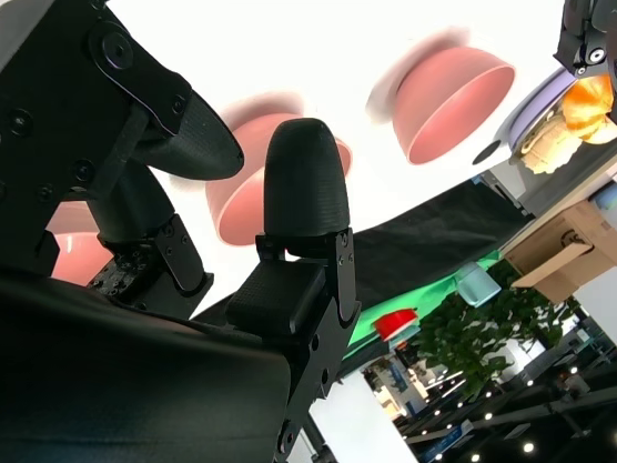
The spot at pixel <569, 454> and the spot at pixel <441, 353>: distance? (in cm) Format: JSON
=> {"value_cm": 195.4}
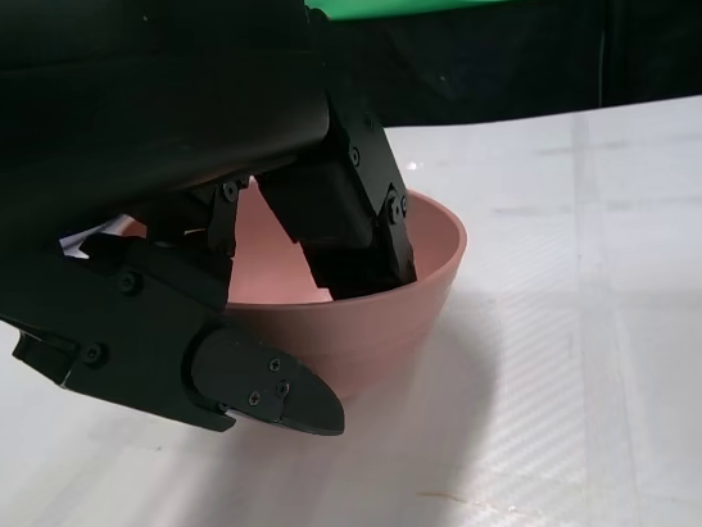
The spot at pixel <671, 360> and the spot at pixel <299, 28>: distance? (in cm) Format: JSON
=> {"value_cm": 16.2}
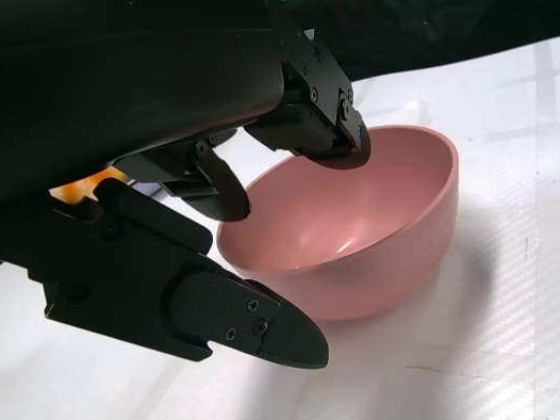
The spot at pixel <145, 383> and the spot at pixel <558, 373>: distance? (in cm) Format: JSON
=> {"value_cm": 19.3}
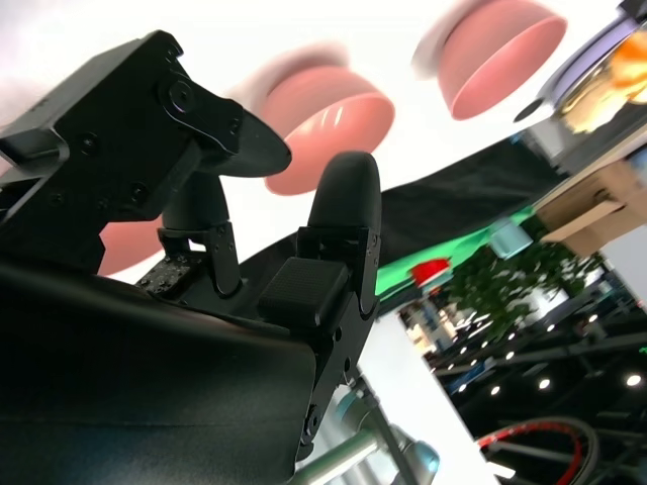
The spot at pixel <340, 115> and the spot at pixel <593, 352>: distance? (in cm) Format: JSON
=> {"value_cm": 540.6}
